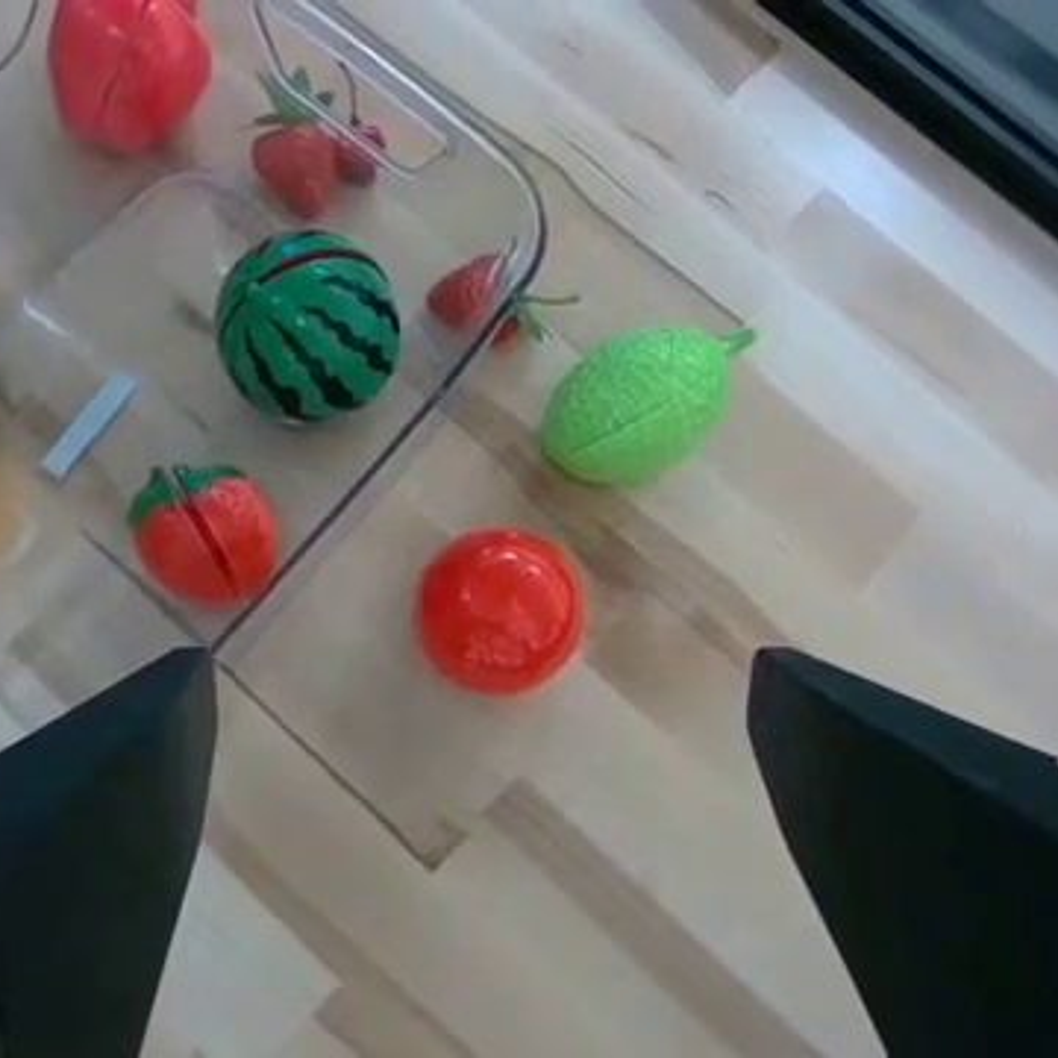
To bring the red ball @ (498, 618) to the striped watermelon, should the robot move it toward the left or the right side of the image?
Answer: left
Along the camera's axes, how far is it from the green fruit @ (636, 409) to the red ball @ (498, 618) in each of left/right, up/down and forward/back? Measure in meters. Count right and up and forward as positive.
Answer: -0.047, -0.066, -0.017
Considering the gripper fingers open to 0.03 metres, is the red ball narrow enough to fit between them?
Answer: Nope.
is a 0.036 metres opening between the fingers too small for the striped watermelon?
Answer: Yep.
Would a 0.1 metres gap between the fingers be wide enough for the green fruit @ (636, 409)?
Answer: Yep.
